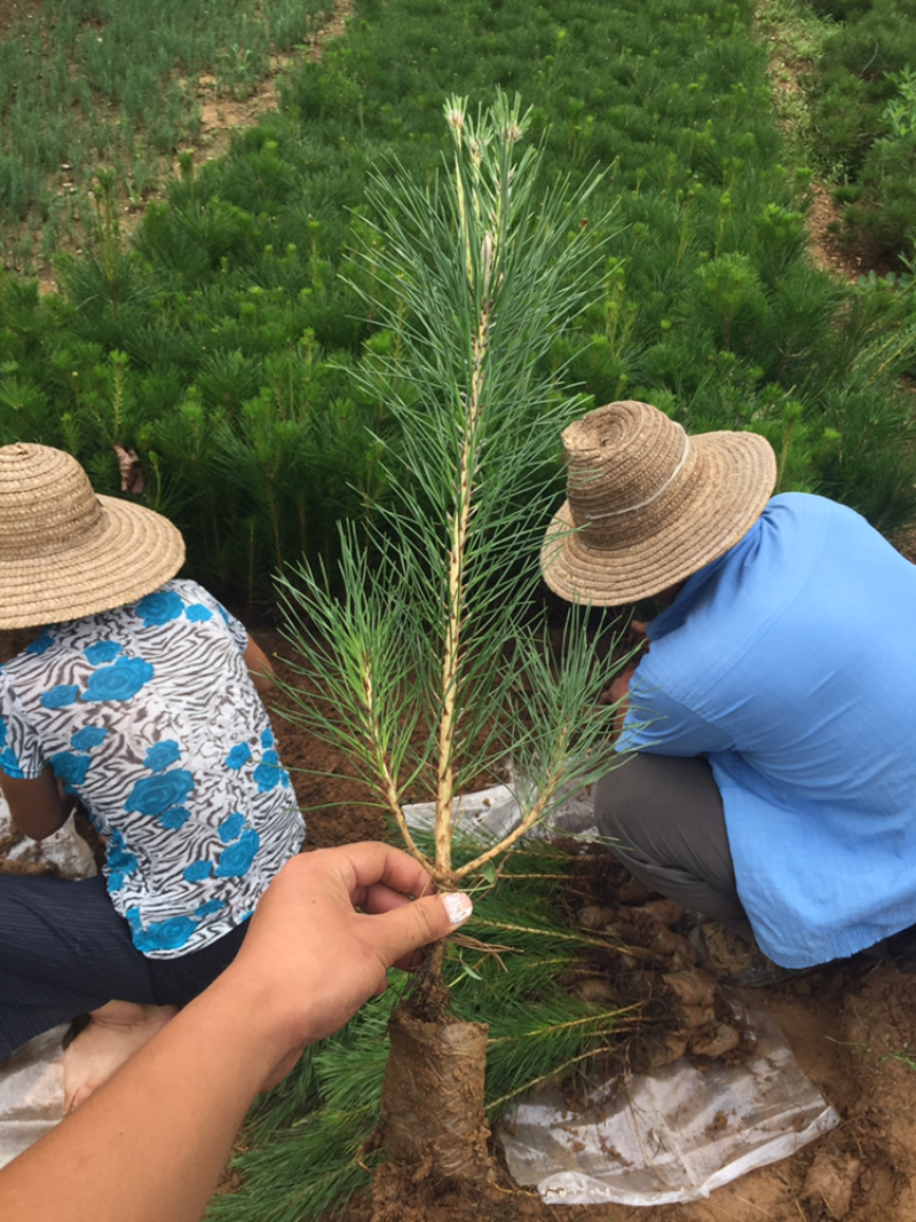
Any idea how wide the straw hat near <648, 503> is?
About 36 cm.
